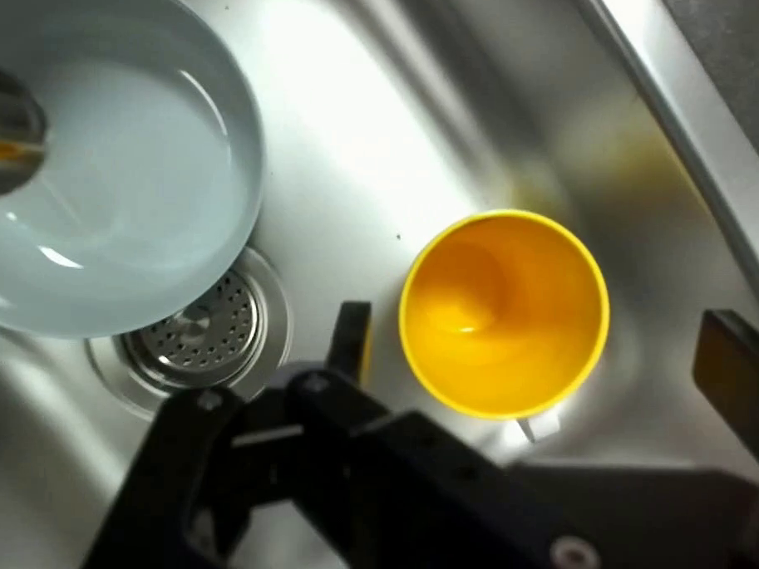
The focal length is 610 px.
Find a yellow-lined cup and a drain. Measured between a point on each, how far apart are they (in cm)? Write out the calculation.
Yellow-lined cup: pixel (505, 304), depth ≈ 37.2 cm
Drain: pixel (220, 343), depth ≈ 36.7 cm
Gap in the image plane ≈ 17.3 cm
Depth gap = 37.2 - 36.7 = 0.5 cm
Distance = sqrt(gap in the image plane^2 + depth gap^2) = sqrt(17.3^2 + 0.5^2) = 17.3 cm
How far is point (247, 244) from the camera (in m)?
0.364
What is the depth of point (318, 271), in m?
0.369
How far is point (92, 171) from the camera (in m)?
0.348
